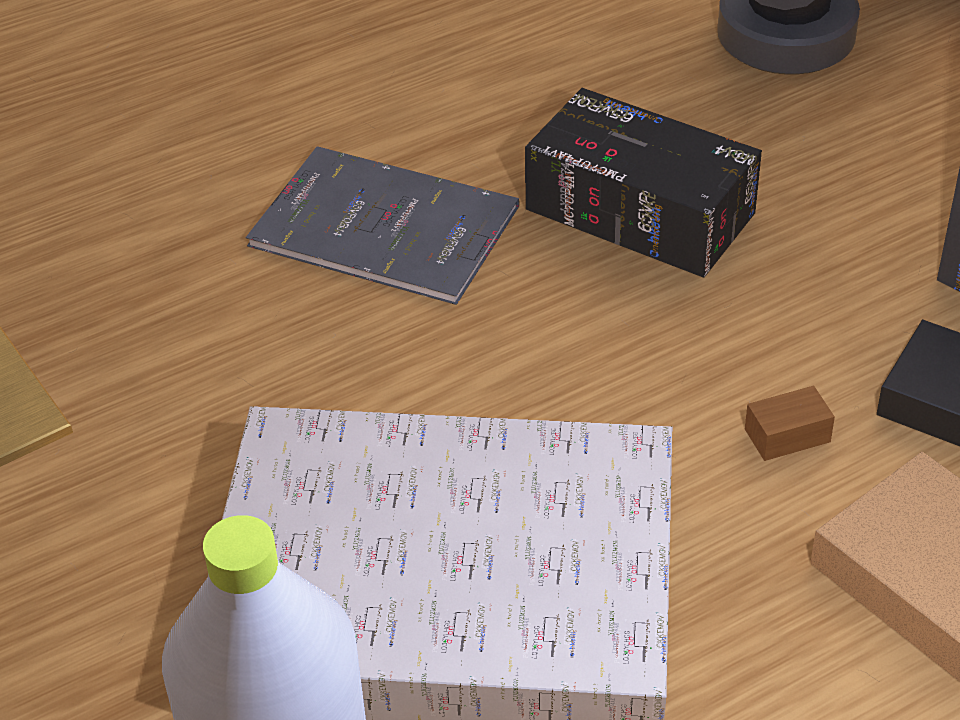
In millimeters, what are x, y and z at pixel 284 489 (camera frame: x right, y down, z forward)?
(-121, 80, 1133)

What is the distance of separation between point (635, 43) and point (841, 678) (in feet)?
2.144

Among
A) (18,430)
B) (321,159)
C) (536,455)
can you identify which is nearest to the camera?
(18,430)

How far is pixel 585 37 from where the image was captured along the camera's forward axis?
1556mm

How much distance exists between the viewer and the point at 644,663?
1.034m

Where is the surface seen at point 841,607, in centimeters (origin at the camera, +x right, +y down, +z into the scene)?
(22.2, 15.2, 112.5)

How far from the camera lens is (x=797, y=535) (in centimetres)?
116.6

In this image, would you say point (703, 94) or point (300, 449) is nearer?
point (300, 449)

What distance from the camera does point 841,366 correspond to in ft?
4.172

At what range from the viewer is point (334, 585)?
1079 mm

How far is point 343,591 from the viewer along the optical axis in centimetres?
107.6

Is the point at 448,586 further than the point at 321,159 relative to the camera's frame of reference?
No

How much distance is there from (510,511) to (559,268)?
28.7cm

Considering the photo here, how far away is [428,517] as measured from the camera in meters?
1.114

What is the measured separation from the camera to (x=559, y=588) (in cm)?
107.3

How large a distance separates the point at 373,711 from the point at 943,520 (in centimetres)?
37.0

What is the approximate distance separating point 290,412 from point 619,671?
287 mm
